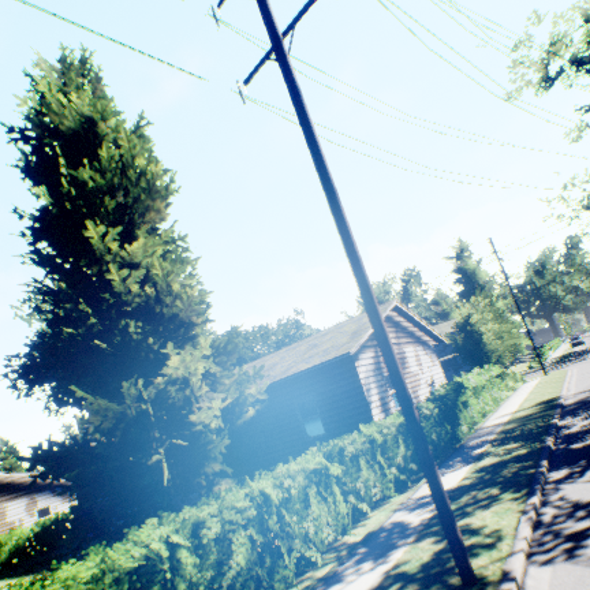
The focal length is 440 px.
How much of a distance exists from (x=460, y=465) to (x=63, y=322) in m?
14.7

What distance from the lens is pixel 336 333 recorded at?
19.2 metres

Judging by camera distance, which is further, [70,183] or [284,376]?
[70,183]

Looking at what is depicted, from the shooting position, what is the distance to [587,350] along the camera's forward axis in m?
49.5

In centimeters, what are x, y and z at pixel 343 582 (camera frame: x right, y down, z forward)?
(82, 485, 677)

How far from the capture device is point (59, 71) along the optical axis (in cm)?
2023

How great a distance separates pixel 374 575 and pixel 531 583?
2.48 m

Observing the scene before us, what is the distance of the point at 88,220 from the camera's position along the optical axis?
1636cm

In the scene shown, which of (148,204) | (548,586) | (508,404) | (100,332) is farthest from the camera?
(508,404)

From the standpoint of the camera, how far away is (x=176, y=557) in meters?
5.90

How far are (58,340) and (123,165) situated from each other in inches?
266

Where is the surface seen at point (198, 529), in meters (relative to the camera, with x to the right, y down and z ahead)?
(-1.48, 3.63, 6.36)

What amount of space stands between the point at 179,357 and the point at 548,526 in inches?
446

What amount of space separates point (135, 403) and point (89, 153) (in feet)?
34.0

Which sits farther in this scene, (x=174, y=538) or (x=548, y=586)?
(x=174, y=538)

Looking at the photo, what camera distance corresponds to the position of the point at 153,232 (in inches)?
768

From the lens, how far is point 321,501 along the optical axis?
8.99 meters

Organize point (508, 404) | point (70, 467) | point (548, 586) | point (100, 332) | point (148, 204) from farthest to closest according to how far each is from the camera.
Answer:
point (508, 404) > point (148, 204) > point (100, 332) > point (70, 467) > point (548, 586)

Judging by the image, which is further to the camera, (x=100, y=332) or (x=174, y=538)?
(x=100, y=332)

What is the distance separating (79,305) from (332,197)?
465 inches

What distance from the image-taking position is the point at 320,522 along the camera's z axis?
863 cm

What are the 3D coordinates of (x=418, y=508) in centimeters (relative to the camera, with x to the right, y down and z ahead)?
(287, 498, 951)

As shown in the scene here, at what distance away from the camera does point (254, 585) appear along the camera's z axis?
6.67 metres
